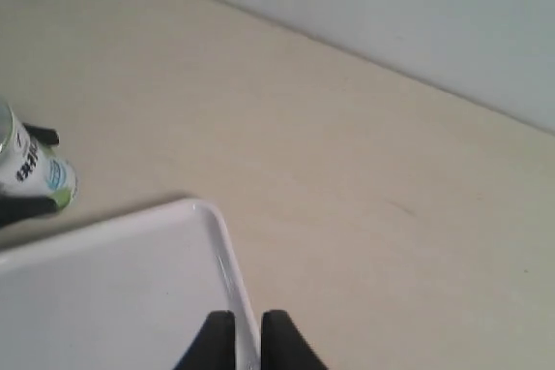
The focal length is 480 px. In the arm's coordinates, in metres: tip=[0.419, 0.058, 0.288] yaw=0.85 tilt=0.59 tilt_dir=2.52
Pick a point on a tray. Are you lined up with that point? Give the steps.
Tray: at (81, 319)
Going straight down, the gripper lands at: (261, 332)
Offset right in the picture ≈ -0.162 m
Offset up in the picture ≈ 0.010 m
Picture right, in the arm's axes = (cos(yaw), sin(yaw)) = (cos(0.85), sin(0.85)) = (0.660, 0.751)
Picture up, in the arm's axes = (-sin(yaw), cos(yaw)) = (-0.751, 0.660)
Move = offset right × picture right + offset up × picture up = -0.162 × (0.660, 0.751) + 0.010 × (-0.751, 0.660) = (-0.114, -0.115) m
New position = tip + move = (0.419, 0.058) + (-0.114, -0.115) = (0.305, -0.057) m
Length of the move = √((-0.114)² + (-0.115)²) = 0.162 m
Lined up (within 0.02 m)? 0.162 ≥ 0.02, so no
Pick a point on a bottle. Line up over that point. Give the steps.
Bottle: at (22, 165)
Going straight down, the gripper lands at: (261, 332)
Offset right in the picture ≈ -0.179 m
Offset up in the picture ≈ 0.121 m
Picture right, in the arm's axes = (cos(yaw), sin(yaw)) = (cos(0.85), sin(0.85)) = (0.660, 0.751)
Picture up, in the arm's axes = (-sin(yaw), cos(yaw)) = (-0.751, 0.660)
Move = offset right × picture right + offset up × picture up = -0.179 × (0.660, 0.751) + 0.121 × (-0.751, 0.660) = (-0.209, -0.055) m
New position = tip + move = (0.419, 0.058) + (-0.209, -0.055) = (0.210, 0.003) m
Length of the move = √((-0.209)² + (-0.055)²) = 0.216 m
Lined up before moving (within 0.02 m)? 0.216 ≥ 0.02, so no
